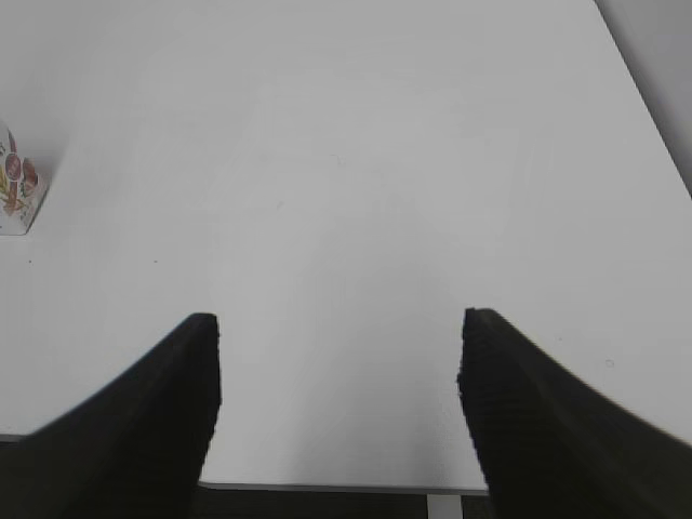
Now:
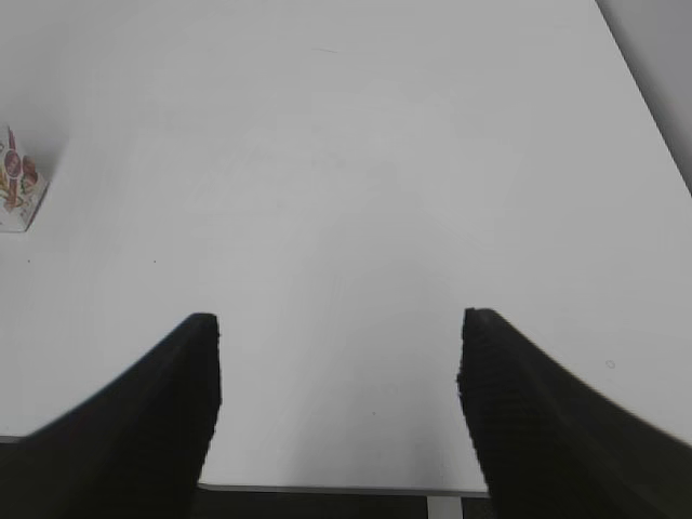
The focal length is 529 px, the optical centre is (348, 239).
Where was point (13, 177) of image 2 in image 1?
[13, 180]
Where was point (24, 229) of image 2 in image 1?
[24, 232]
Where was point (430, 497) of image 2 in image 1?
[430, 496]
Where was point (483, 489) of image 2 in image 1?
[483, 487]
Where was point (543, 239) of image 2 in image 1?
[542, 240]
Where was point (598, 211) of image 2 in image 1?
[597, 211]
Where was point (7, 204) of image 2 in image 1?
[7, 207]
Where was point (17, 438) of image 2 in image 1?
[19, 437]
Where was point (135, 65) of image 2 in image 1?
[135, 67]
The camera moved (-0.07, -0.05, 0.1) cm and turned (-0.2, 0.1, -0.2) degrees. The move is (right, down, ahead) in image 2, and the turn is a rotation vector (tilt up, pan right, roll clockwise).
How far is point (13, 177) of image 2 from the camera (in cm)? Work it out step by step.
Match in image 1: (13, 180)
Lens distortion: small
Corrected for the turn = (13, 180) rotated by (0.2, -0.1, 0.2) degrees = (12, 177)
Disparity in x = 12 - 13 = -1 px, too small to triangulate
Estimated depth ≈ 39.1 cm
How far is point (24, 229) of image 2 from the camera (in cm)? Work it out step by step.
Match in image 1: (24, 232)
Lens distortion: small
Corrected for the turn = (24, 232) rotated by (0.2, -0.1, 0.2) degrees = (23, 229)
Disparity in x = 23 - 24 = -1 px, too small to triangulate
Estimated depth ≈ 41.1 cm
